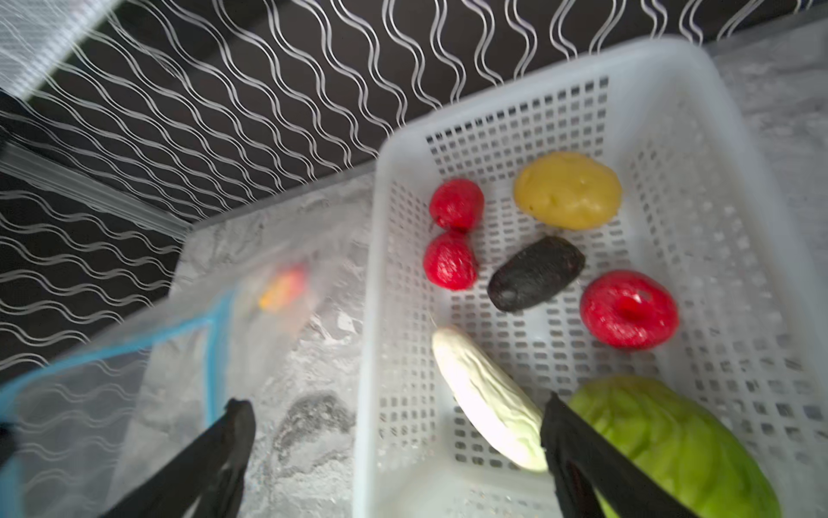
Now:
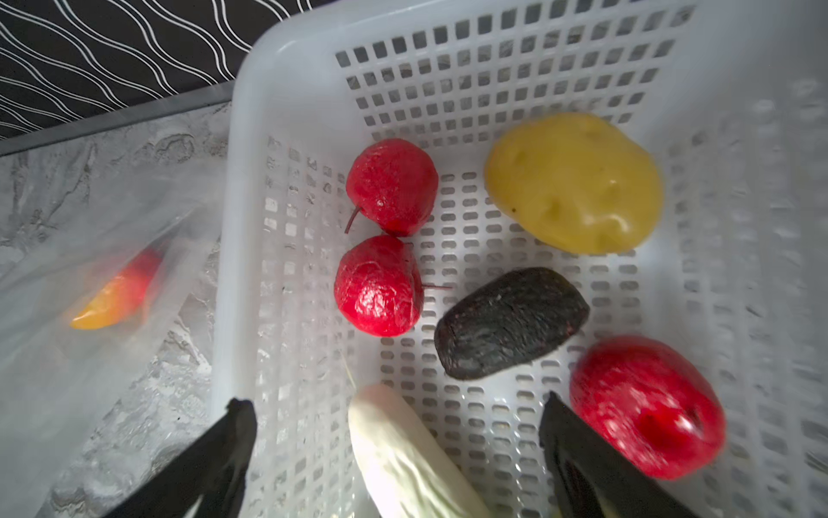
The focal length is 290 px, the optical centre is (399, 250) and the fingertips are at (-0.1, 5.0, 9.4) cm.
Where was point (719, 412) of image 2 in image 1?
[670, 298]
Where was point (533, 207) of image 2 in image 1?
[541, 202]
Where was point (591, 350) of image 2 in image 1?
[591, 282]
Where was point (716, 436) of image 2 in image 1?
[670, 311]
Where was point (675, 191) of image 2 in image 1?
[637, 188]
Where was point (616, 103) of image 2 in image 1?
[588, 145]
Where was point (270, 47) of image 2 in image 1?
[397, 136]
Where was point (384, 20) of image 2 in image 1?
[451, 119]
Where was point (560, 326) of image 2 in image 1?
[563, 263]
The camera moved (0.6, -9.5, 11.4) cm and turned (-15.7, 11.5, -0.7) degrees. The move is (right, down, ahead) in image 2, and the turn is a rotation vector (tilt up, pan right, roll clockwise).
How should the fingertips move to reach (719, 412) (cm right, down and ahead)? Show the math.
Match in image 1: (670, 298)
Lens distortion: small
With the camera's turn undone = (670, 298) rotated by (15.7, -11.5, 0.7) degrees = (576, 219)
Parallax in y = 219 - 412 = -193 px
Pixels from centre = 219 - 250 = -31 px
Depth = (focal length * move down - pixels from centre * move ahead) / parallax = (290 * (-9.5) - (-31) * 11.4) / (-193) = (-2755 - (-353.4)) / (-193) = -2401.6 / (-193) = 12.4 cm
Right of the camera ~ 13.7 cm
Down from the camera ~ 6.4 cm
From the fingertips = (right, down, depth) - fingertips = (13.7, 6.4, 12.4) - (-0.1, 5.0, 9.4) = (13.8, 1.4, 3.0) cm
Between the fingers? no
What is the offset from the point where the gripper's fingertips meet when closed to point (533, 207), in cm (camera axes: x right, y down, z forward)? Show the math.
Match in image 1: (541, 202)
Lens distortion: small
With the camera's turn undone = (541, 202) rotated by (15.7, -11.5, 0.7) degrees = (484, 123)
Parallax in y = 123 - 207 = -84 px
Pixels from centre = 123 - 250 = -127 px
Depth = (focal length * move down - pixels from centre * move ahead) / parallax = (290 * (-9.5) - (-127) * 11.4) / (-84) = (-2755 - (-1447.8)) / (-84) = -1307.2 / (-84) = 15.6 cm
Right of the camera = (x - centre x) * depth / focal length = (533 - 399) * 15.6 / 290 = 7.2 cm
Down from the camera = (y - centre y) * depth / focal length = (207 - 250) * 15.6 / 290 = -2.3 cm
From the fingertips = (right, down, depth) - fingertips = (7.2, -2.3, 15.6) - (-0.1, 5.0, 9.4) = (7.3, -7.3, 6.2) cm
Between the fingers? no
